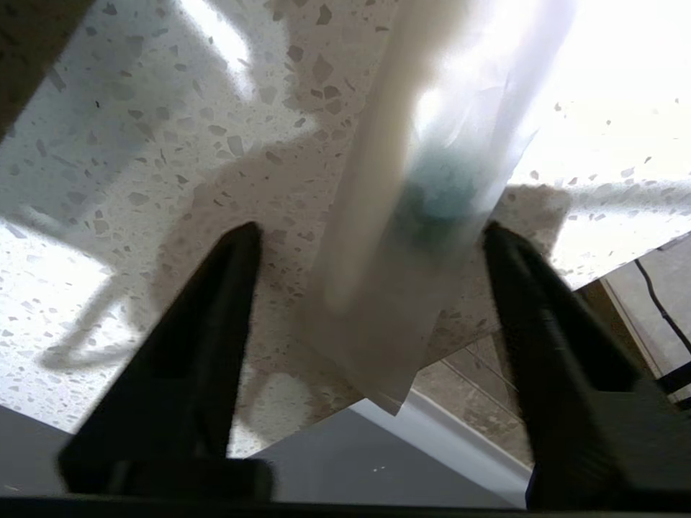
depth from camera for the spot at pixel [148, 134]
[mm] Just the number.
111

What distance separates the wrapped toothbrush at pixel [371, 180] from the camera, in mm? Just the number.
119

Tell me the distance from the camera to the spot at pixel [99, 473]. [mm] Just the number.
68

